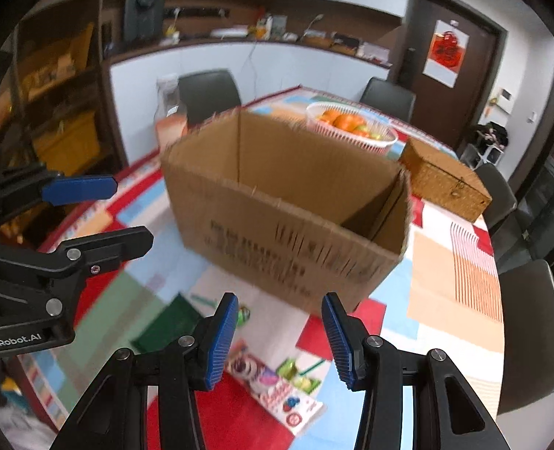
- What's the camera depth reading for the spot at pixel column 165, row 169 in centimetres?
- About 20.2 cm
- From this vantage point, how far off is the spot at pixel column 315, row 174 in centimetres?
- About 29.7 cm
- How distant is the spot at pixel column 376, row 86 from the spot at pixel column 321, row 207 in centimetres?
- About 154.7 cm
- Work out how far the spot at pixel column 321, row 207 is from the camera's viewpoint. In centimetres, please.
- About 32.7 cm
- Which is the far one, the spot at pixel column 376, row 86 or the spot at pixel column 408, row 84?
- The spot at pixel column 408, row 84
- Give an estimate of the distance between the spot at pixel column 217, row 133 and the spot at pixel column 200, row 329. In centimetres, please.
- About 24.5 cm
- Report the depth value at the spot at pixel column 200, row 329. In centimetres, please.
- About 8.5 cm
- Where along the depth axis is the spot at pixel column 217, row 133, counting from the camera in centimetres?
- About 26.5 cm
